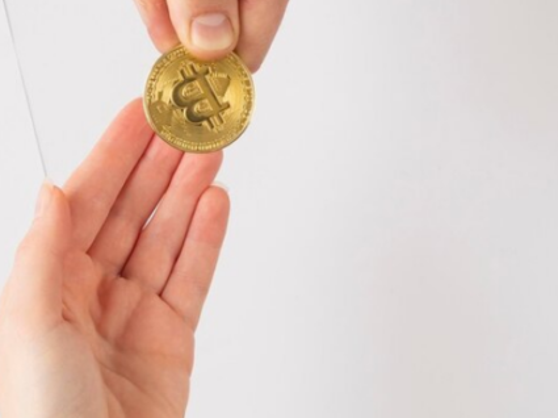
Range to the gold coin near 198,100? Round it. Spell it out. Sixty-three centimetres
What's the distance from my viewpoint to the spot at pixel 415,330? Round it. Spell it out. Sixty-seven centimetres
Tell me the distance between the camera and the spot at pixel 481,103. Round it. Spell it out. Sixty-seven centimetres
